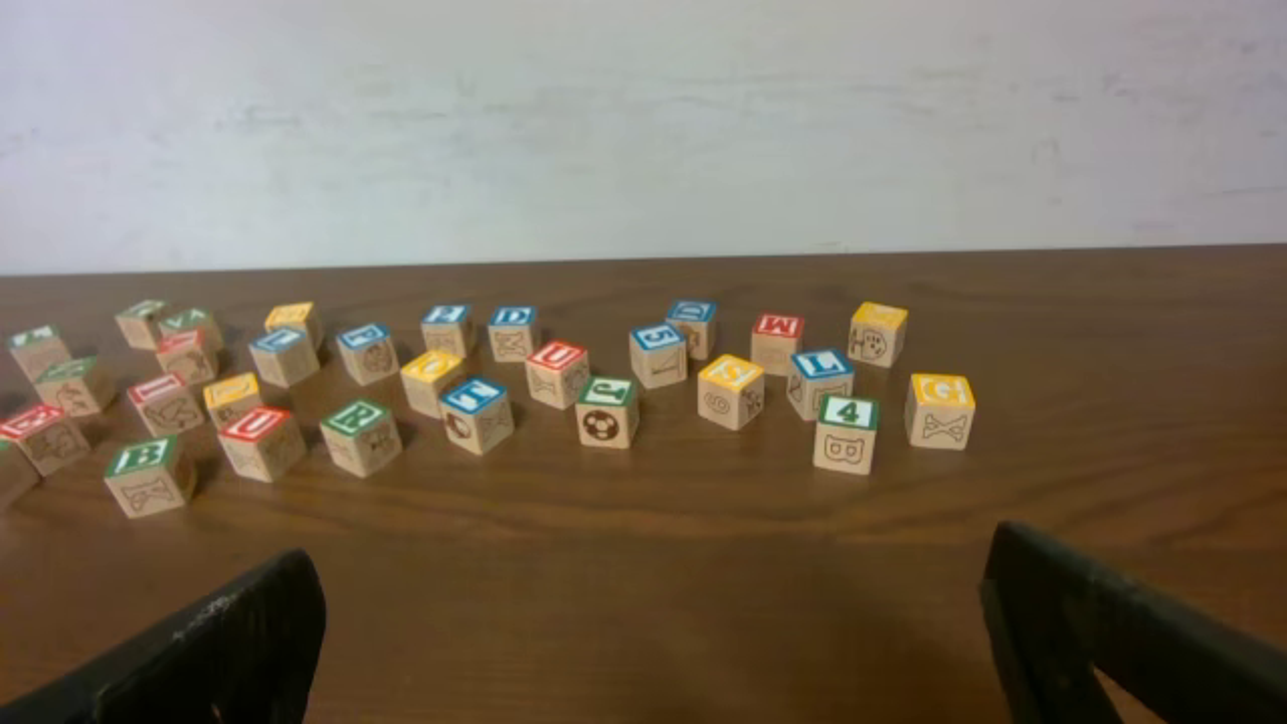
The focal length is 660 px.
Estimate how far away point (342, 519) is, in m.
0.347
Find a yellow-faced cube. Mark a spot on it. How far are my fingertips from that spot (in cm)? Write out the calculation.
Where the fingertips would meet: at (635, 598), depth ≈ 9.5 cm
Yellow-faced cube: at (936, 415), depth ≈ 35.5 cm
Ahead = object depth - fingertip depth = 35.5 - 9.5 = 26.0 cm
Right of the fingertips ≈ 16.4 cm
Down from the fingertips ≈ -0.4 cm
Distance = √(ahead² + right² + down²) = √(26.0² + 16.4² + (-0.4)²) = 30.7 cm
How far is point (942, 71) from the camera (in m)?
0.519
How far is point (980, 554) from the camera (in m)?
0.301
